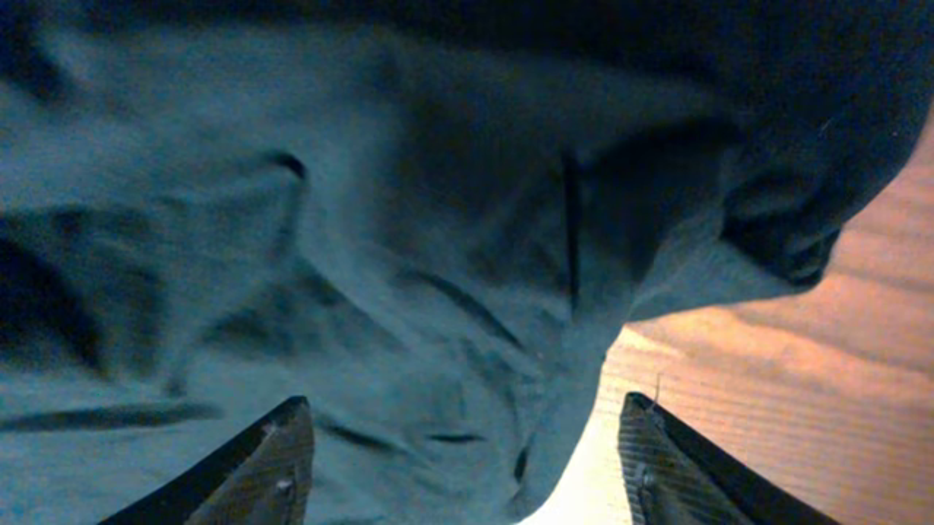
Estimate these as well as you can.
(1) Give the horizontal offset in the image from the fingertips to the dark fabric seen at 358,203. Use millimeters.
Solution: 38 millimeters left, roughly.
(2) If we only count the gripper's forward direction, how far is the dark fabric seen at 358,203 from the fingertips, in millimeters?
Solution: The dark fabric seen at 358,203 is 91 millimeters ahead.
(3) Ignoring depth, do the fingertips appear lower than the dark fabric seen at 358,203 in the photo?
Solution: Yes.
